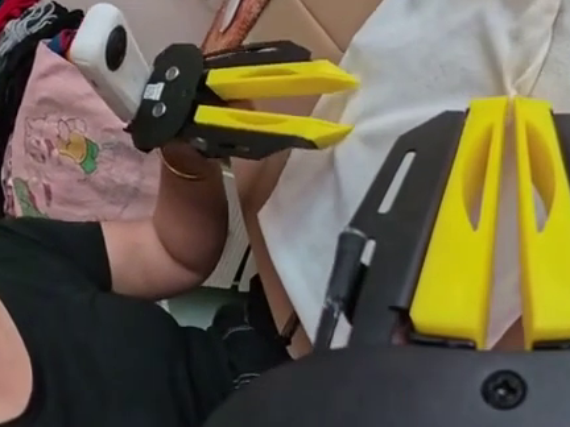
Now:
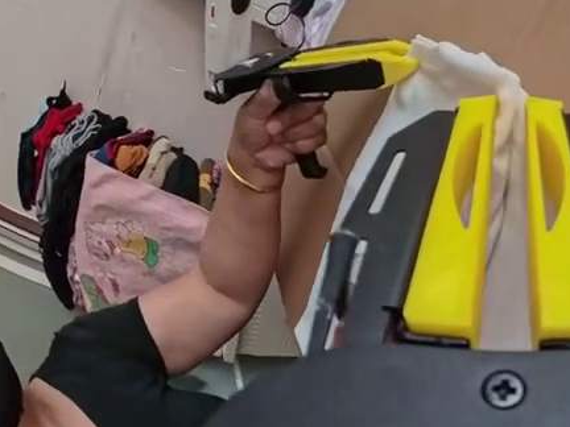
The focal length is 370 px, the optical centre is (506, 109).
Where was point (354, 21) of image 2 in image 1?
out of view
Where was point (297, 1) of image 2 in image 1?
out of view
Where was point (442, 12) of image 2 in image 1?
out of view
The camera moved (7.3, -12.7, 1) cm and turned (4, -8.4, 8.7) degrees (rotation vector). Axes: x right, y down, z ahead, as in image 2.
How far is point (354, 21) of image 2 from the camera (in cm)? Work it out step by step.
Same point in image 1: out of view, so can't triangulate
Depth by eye ≈ 76.2 cm
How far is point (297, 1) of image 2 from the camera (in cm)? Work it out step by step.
Same point in image 1: out of view, so can't triangulate
Depth by eye ≈ 117.2 cm
